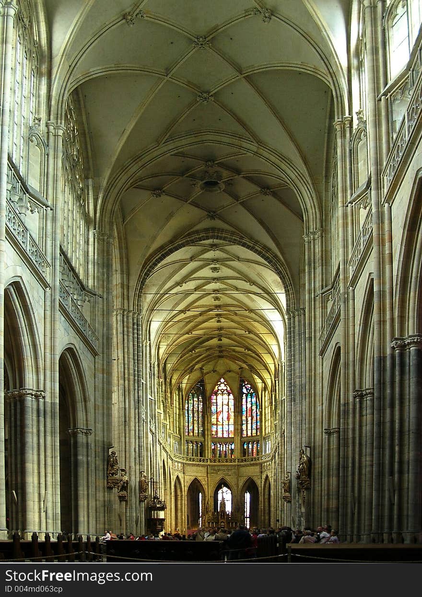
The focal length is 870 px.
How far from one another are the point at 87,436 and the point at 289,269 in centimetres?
1623

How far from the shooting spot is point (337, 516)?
1067 inches

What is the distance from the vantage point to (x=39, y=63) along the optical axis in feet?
82.9

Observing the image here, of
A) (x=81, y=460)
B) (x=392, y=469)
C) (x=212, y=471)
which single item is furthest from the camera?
(x=212, y=471)

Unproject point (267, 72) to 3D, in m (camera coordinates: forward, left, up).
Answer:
(30.64, -1.97, 7.92)

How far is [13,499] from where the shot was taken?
72.1 ft

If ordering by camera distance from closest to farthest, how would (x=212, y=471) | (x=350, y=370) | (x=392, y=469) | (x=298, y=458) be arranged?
1. (x=392, y=469)
2. (x=350, y=370)
3. (x=298, y=458)
4. (x=212, y=471)

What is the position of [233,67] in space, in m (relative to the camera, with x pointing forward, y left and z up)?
(30.58, -0.80, 8.09)

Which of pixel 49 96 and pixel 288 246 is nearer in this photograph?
pixel 49 96

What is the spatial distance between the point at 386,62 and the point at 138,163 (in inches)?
584

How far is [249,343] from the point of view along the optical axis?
205 ft

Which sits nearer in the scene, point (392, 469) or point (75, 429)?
point (392, 469)

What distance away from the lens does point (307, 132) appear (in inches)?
1284

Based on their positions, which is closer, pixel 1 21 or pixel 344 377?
pixel 1 21

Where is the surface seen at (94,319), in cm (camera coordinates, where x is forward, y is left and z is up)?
(3139, 417, -75)

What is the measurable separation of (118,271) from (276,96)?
13.4 meters

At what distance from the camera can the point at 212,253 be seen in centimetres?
4594

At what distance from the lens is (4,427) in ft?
65.2

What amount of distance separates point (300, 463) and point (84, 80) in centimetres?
1659

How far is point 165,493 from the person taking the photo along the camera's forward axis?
6091 cm

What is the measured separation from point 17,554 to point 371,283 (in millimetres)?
11072

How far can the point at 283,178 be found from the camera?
34.6m

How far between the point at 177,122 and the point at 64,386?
11301 mm
